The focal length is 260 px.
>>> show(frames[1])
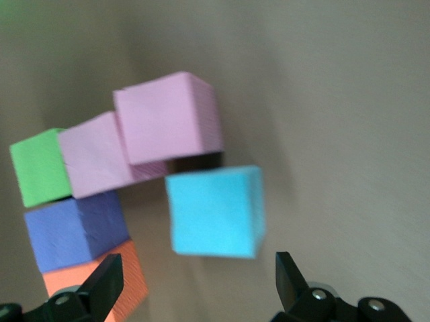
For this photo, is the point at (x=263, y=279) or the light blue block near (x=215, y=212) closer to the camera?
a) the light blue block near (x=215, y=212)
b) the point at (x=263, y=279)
a) the light blue block near (x=215, y=212)
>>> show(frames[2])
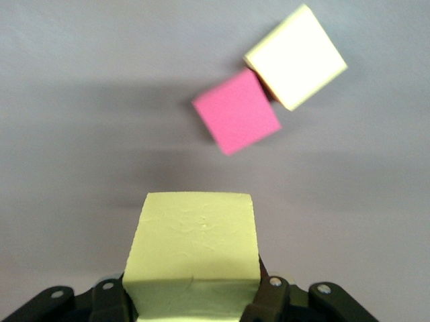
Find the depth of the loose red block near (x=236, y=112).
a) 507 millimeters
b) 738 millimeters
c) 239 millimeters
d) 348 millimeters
c) 239 millimeters
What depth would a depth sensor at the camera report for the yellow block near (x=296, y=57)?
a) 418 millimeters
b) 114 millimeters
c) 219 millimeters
c) 219 millimeters
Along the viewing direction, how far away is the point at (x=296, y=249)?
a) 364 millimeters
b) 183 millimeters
a) 364 millimeters
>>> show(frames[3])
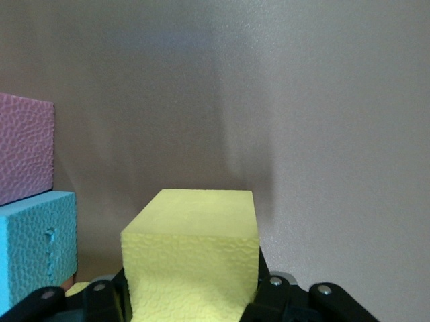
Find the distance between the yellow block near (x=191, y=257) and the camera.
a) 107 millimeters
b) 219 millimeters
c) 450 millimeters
a) 107 millimeters
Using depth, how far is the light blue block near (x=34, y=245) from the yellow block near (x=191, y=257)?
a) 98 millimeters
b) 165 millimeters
a) 98 millimeters
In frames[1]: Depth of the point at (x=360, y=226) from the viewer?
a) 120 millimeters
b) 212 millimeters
b) 212 millimeters
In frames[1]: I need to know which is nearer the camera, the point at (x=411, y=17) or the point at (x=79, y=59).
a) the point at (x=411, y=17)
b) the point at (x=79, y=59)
a) the point at (x=411, y=17)
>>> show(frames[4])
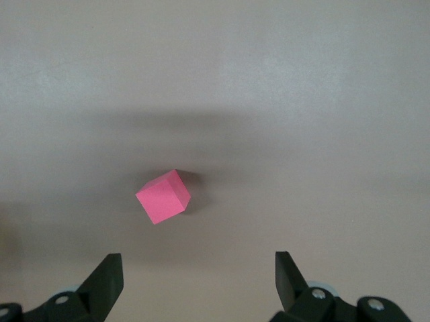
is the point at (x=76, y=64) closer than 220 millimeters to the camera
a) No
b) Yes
a) No
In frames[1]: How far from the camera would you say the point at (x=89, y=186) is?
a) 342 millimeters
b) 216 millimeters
b) 216 millimeters
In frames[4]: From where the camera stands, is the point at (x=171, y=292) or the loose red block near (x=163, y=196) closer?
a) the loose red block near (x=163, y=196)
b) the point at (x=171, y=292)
a) the loose red block near (x=163, y=196)
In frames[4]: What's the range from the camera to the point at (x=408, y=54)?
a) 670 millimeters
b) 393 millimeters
b) 393 millimeters
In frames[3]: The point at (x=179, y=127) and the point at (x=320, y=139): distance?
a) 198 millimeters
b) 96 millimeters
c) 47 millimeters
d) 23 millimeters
b) 96 millimeters
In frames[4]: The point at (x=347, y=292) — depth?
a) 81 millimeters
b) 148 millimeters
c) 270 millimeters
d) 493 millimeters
d) 493 millimeters
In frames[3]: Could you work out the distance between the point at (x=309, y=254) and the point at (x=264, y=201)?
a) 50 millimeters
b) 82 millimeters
a) 50 millimeters
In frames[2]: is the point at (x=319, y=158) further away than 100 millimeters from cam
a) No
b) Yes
b) Yes
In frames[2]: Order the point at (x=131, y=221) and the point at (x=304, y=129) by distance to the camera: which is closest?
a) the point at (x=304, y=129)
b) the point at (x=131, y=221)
a) the point at (x=304, y=129)
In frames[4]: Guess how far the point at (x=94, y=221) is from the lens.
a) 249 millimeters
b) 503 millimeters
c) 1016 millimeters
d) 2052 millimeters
b) 503 millimeters
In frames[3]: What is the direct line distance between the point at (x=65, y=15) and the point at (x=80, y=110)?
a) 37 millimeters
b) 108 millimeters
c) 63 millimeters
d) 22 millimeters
c) 63 millimeters
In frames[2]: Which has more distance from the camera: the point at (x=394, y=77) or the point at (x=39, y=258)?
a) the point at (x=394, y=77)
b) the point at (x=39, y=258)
b) the point at (x=39, y=258)
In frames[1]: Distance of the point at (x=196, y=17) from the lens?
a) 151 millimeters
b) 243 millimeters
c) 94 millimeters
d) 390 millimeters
b) 243 millimeters
